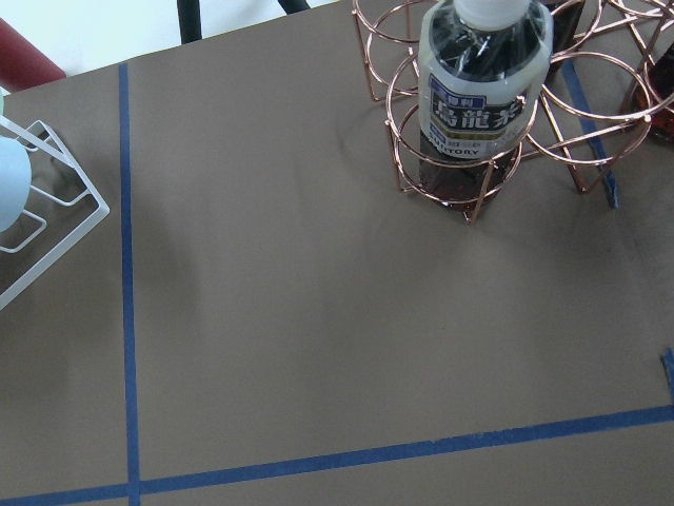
Can you tell me which is farther away, the spot at pixel (579, 449) or the spot at pixel (115, 474)?
spot at pixel (115, 474)
How far away from the viewer does the spot at pixel (170, 284) sit (centimetres)? Just the number.
42.3
What distance is the spot at pixel (540, 211) from the camera at (centimetres)? Just the number.
37.7
What's the range from the camera to the spot at pixel (151, 190) (centimetres)? Just the number.
45.1
